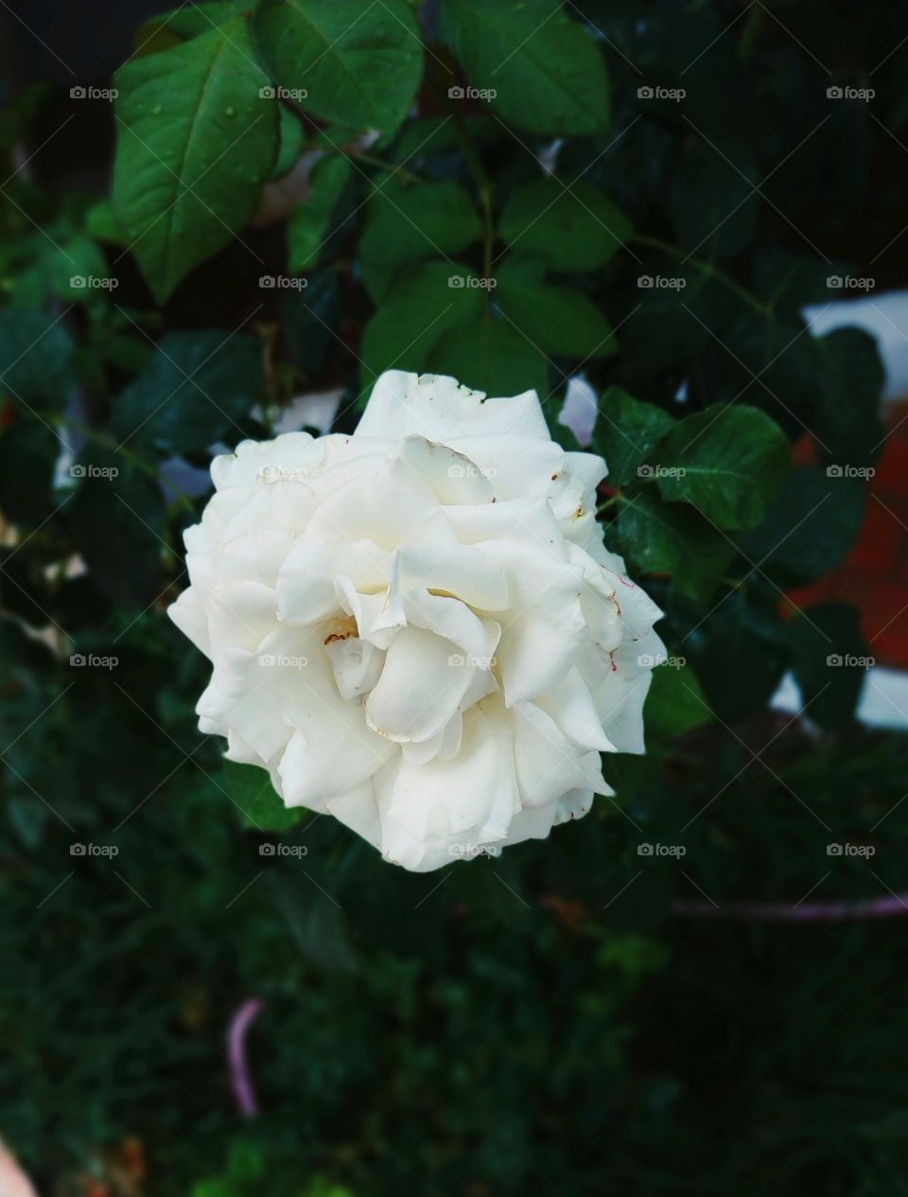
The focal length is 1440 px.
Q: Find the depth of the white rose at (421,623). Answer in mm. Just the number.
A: 260
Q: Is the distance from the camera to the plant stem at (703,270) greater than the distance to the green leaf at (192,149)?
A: yes
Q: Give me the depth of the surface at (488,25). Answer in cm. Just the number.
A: 31.9
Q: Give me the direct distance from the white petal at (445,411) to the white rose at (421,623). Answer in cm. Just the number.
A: 4.7
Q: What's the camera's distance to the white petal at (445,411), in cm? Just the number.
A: 28.2
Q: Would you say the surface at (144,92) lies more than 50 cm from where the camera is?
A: no
